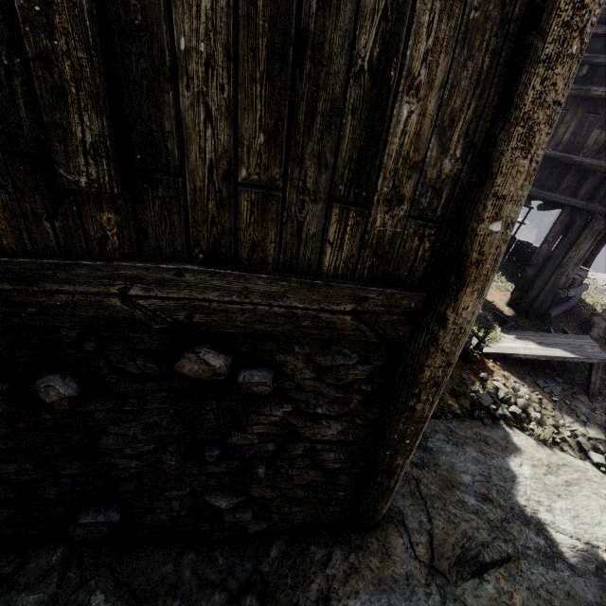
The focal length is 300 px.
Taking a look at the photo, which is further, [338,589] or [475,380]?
[475,380]

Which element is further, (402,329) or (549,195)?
(549,195)

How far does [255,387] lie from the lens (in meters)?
2.05

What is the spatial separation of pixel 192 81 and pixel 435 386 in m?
2.37

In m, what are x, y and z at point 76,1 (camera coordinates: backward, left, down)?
(-1.03, 0.77, -1.03)

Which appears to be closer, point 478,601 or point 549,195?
point 478,601

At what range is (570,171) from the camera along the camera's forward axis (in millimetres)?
7383

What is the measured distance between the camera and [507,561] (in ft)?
10.9

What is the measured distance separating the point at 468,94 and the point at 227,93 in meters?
1.11

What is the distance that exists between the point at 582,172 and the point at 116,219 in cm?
989

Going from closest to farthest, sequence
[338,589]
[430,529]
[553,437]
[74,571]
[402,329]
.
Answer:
[402,329], [74,571], [338,589], [430,529], [553,437]

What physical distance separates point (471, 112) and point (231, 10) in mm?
1151

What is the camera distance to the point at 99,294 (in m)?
1.65

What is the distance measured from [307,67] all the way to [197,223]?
2.82 ft

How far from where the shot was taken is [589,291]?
37.3 feet

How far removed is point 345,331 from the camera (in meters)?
2.02

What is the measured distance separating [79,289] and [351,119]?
5.34ft

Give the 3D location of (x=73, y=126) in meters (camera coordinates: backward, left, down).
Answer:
(-1.20, 0.91, -0.70)

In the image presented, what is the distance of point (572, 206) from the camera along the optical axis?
24.1ft

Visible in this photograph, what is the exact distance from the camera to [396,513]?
140 inches

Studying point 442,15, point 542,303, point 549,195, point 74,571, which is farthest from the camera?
point 542,303

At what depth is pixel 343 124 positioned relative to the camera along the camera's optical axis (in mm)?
1405

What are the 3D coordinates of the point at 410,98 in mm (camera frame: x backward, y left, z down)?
(-1397, -496, -941)
